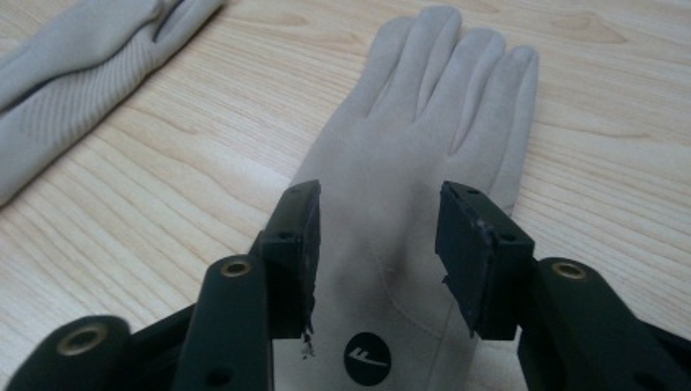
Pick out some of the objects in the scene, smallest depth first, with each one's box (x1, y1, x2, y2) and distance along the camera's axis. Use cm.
- gray glove: [274, 7, 538, 391], 15.7 cm
- gray glove: [0, 0, 223, 205], 17.9 cm

